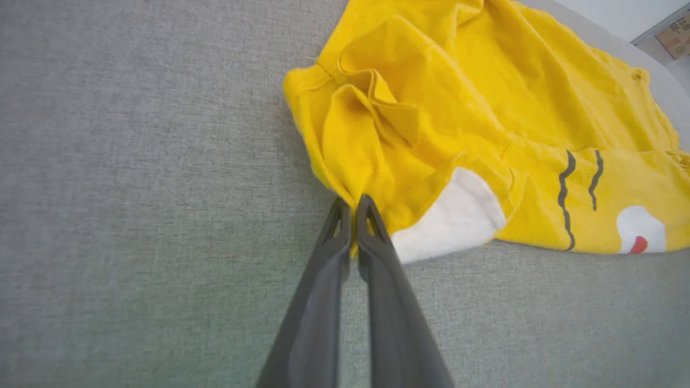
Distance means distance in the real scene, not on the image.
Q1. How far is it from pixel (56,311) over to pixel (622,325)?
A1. about 320 millimeters

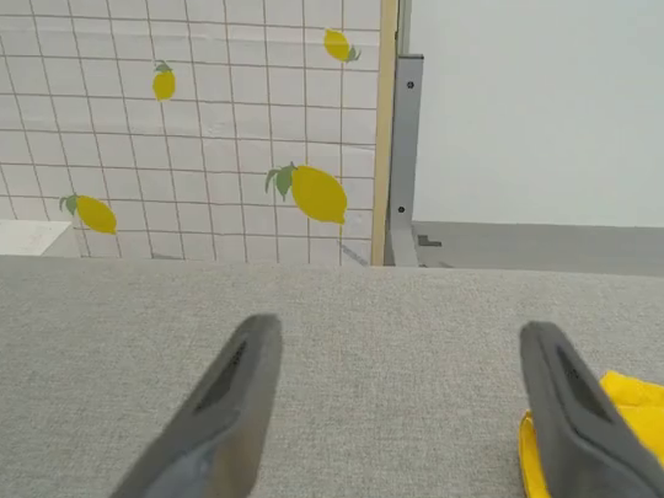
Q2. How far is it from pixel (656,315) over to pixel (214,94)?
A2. about 651 millimeters

